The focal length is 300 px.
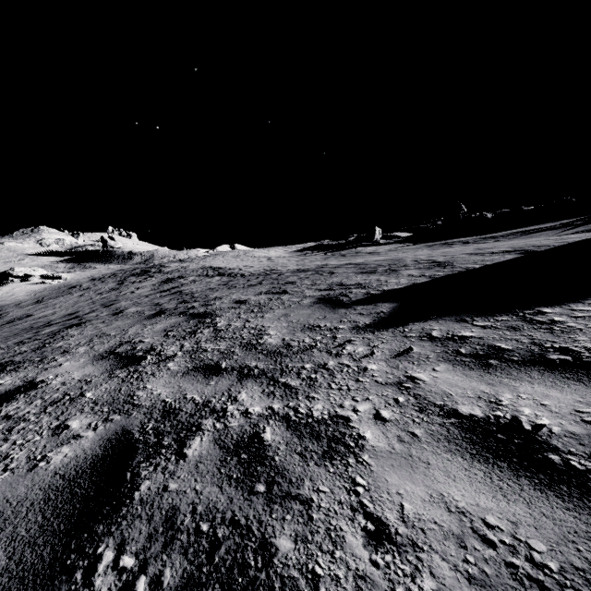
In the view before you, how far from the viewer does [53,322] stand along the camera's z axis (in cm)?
897

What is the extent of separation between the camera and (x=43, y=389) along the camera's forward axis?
116 inches

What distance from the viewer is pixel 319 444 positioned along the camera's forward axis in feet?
4.98

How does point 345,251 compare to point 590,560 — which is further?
point 345,251

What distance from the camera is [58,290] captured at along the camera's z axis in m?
22.3

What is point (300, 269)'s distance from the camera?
17250mm

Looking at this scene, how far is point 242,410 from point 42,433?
1.42 metres

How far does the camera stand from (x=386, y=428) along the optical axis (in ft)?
5.16

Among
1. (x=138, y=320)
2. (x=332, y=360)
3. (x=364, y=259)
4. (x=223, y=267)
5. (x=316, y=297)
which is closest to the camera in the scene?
(x=332, y=360)

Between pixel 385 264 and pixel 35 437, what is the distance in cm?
1018

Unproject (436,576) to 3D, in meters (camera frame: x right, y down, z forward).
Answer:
(0.41, 0.82, 0.87)

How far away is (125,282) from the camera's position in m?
22.1

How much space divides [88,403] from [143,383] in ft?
1.39

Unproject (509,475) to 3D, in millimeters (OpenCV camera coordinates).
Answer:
(850, 714, 1175)

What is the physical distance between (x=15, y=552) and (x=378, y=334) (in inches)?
110

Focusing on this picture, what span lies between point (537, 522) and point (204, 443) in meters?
1.49

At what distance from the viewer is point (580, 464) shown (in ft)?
3.86

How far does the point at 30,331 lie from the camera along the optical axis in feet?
25.5

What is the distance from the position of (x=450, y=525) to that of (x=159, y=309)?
7680 mm

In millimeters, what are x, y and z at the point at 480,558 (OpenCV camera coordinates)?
(562, 798, 897)

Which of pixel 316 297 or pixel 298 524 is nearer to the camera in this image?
pixel 298 524

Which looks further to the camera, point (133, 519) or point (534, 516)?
point (133, 519)

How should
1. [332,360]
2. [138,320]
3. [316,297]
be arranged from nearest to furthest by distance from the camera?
[332,360], [316,297], [138,320]
